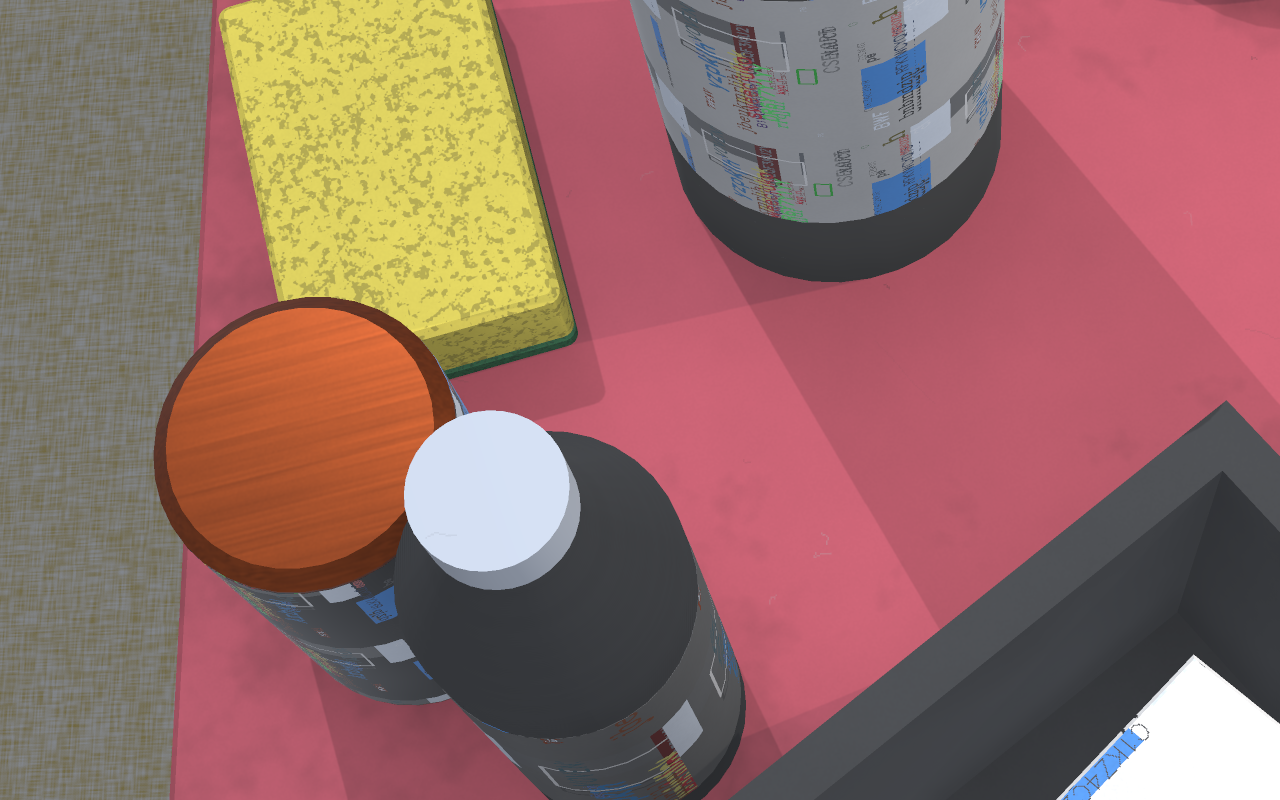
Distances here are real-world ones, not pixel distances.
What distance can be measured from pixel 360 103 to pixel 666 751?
20.0cm

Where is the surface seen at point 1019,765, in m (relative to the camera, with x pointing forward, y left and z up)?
(0.594, -0.092, -0.088)

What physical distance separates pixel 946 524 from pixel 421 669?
5.43 inches

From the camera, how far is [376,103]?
640 millimetres

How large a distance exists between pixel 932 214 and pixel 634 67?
10.1 cm

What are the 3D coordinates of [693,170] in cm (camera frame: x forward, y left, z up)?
(61.7, -1.3, 5.8)

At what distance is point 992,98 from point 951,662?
17.3 centimetres

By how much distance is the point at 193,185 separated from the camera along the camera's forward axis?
63.26 inches

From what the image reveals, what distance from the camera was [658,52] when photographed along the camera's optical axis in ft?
1.837

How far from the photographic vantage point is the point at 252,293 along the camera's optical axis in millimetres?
665

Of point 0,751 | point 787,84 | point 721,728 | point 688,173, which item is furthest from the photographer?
point 0,751

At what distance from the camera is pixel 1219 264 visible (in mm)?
632

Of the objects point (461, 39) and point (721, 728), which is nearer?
point (721, 728)

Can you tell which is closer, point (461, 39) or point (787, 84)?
point (787, 84)

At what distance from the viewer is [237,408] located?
0.521 m

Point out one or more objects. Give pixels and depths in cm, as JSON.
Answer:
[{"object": "sponge", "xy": [399, 170], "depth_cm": 63.3}, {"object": "can", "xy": [308, 476], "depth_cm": 51.4}]

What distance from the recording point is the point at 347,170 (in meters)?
0.635

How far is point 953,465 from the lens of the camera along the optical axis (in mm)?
624
